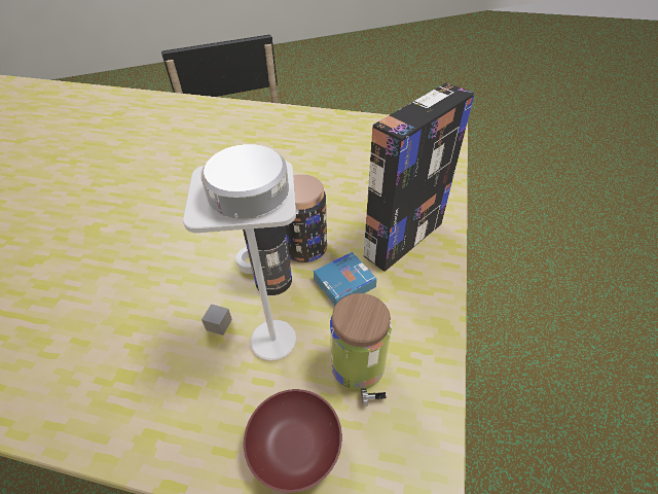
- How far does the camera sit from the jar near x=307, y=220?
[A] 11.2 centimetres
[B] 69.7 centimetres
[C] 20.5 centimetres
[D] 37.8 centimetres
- B
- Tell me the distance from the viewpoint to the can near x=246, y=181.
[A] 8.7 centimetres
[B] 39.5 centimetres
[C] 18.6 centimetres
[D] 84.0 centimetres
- B
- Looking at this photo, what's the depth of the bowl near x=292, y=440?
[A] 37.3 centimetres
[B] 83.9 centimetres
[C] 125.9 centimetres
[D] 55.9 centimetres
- D
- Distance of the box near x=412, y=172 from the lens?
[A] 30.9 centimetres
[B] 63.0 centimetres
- B
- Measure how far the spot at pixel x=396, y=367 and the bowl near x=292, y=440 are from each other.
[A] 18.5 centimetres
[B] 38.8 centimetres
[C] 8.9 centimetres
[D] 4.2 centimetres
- A
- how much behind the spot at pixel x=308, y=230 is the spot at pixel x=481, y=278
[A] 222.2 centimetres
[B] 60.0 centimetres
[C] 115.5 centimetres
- C
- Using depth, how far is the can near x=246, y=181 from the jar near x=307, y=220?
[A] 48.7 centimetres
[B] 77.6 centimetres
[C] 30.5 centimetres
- C
